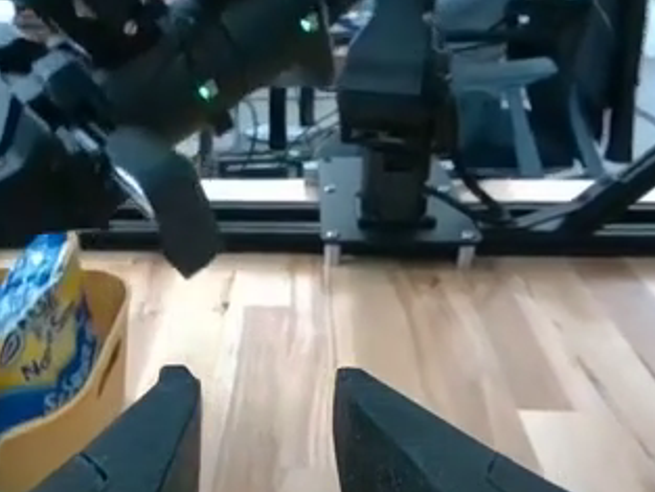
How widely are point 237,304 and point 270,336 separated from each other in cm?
5.1

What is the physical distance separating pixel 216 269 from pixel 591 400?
28.8cm

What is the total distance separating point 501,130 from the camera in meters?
1.913

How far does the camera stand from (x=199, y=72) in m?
0.282

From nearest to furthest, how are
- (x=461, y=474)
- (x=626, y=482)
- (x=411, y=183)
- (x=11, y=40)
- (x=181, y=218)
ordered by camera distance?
(x=461, y=474), (x=181, y=218), (x=11, y=40), (x=626, y=482), (x=411, y=183)

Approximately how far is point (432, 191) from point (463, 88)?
4.482 ft

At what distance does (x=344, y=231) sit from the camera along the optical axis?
1.887ft

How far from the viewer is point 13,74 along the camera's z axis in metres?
0.298

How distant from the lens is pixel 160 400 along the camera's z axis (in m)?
0.087

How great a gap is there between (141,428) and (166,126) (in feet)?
0.716

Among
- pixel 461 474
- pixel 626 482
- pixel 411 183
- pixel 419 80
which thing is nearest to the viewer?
pixel 461 474

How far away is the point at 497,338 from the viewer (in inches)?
18.73

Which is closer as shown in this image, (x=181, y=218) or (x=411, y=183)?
(x=181, y=218)

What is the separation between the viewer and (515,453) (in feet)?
1.216

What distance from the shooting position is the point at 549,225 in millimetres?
591

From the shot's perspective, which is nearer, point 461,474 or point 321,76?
point 461,474

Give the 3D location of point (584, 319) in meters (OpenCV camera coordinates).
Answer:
(0.175, 0.052, 0.501)

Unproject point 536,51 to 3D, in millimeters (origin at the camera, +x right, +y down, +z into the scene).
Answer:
(513, -486, 1837)

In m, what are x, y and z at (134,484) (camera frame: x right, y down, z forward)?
(-0.019, 0.024, 0.064)

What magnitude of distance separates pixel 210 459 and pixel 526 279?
0.308 meters

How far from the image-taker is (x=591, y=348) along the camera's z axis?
467 mm

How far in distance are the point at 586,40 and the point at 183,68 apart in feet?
5.803

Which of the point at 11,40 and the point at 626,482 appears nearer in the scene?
the point at 11,40
